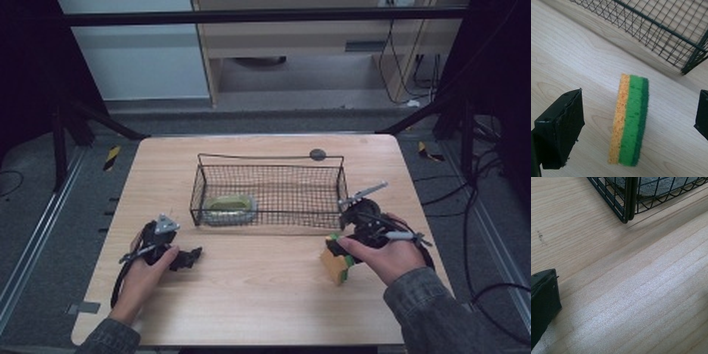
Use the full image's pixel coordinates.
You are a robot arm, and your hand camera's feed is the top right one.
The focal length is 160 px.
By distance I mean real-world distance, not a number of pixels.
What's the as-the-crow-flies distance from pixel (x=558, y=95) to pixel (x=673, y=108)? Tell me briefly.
Roughly 168 mm.
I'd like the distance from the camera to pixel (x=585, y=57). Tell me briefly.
Close to 249 mm.
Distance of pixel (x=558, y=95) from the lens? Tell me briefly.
About 239 mm from the camera.
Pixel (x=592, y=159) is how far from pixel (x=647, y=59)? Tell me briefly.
Roughly 164 mm.
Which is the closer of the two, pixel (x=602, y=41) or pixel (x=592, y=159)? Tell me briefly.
Looks like pixel (x=592, y=159).
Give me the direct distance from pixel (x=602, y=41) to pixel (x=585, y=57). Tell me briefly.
~38 mm
